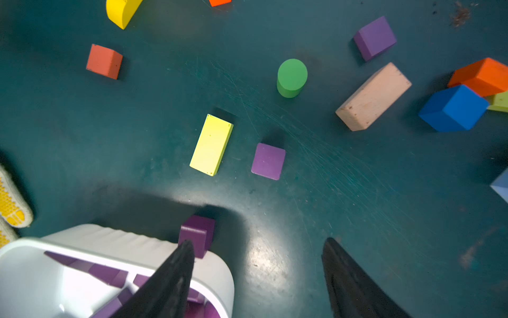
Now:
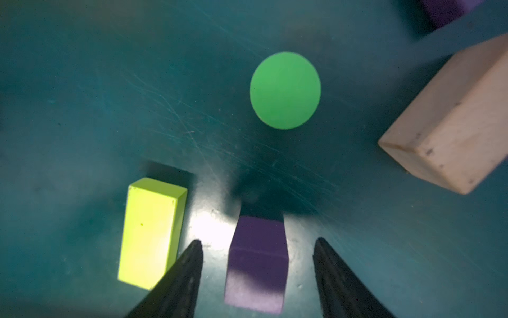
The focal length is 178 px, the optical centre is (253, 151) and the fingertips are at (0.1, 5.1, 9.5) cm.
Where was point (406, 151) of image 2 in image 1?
[343, 109]
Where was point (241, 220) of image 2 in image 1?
[261, 142]
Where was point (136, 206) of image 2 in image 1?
[209, 125]
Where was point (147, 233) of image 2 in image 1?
[211, 141]
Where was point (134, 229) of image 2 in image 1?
[205, 137]
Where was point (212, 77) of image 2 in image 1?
[256, 69]
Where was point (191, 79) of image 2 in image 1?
[245, 68]
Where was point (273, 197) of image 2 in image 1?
[279, 134]
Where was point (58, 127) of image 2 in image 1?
[169, 82]
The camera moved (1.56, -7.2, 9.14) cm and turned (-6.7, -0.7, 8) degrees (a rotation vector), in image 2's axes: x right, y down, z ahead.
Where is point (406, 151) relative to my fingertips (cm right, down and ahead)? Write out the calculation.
Match in image 1: (343, 109)
Lens distortion: small, but non-square pixels can throw off triangulation
Depth ~ 8.2 cm
Right of the camera = (x - centre x) * depth / focal length = (406 - 253) * 8.2 / 178 = 7.0 cm
Down from the camera = (y - centre y) * depth / focal length = (151 - 151) * 8.2 / 178 = 0.0 cm
From the fingertips = (right, down, depth) - fingertips = (7.0, 0.0, 8.2) - (0.1, 5.1, 9.5) = (6.9, -5.1, -1.3) cm
Between the fingers? no
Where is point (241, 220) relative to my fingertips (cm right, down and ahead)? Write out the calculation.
Match in image 1: (261, 142)
Lens distortion: small
Without the rotation = (261, 142) rotated by (6.7, 0.7, -8) degrees = (260, 120)
Disparity in y = 120 - 220 = -100 px
Pixels from centre = 120 - 151 = -31 px
Depth = (focal length * move down - pixels from centre * move ahead) / disparity = (178 * (-7.2) - (-31) * 9.14) / (-100) = (-1281.6 - (-283.34)) / (-100) = -998.26 / (-100) = 10.0 cm
Right of the camera ~ -0.7 cm
Down from the camera ~ 3.6 cm
From the fingertips = (right, down, depth) - fingertips = (-0.7, 3.6, 10.0) - (0.1, 5.1, 9.5) = (-0.8, -1.5, 0.5) cm
Between the fingers? maybe
